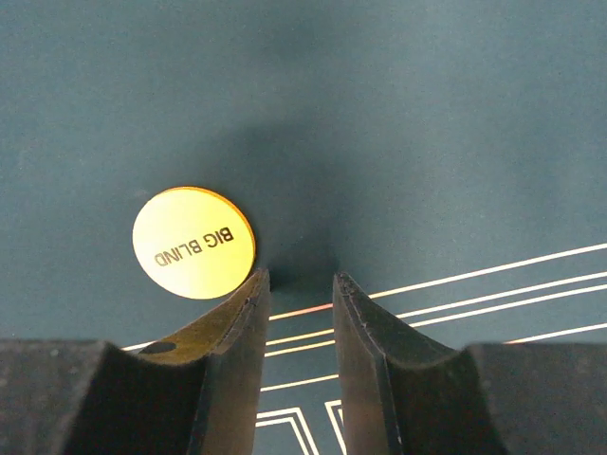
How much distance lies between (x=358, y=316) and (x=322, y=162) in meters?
0.06

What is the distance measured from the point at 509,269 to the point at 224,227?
0.11 metres

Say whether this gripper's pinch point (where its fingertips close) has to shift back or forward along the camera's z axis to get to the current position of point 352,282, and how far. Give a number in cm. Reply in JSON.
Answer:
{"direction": "back", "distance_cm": 1.9}

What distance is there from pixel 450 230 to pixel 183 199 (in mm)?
101

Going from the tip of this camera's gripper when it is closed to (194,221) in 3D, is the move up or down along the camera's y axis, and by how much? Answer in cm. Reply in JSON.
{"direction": "up", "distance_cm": 2.3}

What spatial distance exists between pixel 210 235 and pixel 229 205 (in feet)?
0.05

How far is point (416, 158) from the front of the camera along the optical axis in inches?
5.11

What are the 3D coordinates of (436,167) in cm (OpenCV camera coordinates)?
(4.7, -2.3, 13.1)

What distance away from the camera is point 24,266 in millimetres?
155

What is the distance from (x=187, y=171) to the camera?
0.14 meters

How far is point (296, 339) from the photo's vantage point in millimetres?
165

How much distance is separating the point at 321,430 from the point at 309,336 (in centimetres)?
6.2

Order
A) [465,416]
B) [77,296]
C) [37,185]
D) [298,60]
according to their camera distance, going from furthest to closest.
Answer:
1. [77,296]
2. [37,185]
3. [298,60]
4. [465,416]

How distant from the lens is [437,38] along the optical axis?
0.375 ft

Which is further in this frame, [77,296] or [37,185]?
[77,296]

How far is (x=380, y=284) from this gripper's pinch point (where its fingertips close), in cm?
3.3

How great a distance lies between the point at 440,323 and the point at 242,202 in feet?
0.32

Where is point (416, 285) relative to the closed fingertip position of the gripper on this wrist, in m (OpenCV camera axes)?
(0.047, 0.002, 0.002)

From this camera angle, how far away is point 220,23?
11.5 cm

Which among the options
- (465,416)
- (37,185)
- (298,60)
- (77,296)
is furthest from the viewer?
(77,296)

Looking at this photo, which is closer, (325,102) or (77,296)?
(325,102)

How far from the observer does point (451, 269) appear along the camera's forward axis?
14.8 centimetres

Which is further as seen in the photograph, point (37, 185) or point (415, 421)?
point (37, 185)

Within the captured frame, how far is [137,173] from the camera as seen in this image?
0.447 ft

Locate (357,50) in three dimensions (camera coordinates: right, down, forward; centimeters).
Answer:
(1.7, -5.7, 11.7)

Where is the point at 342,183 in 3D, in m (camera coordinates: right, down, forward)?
(0.014, -0.017, 0.135)

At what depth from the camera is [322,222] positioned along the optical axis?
0.14 metres
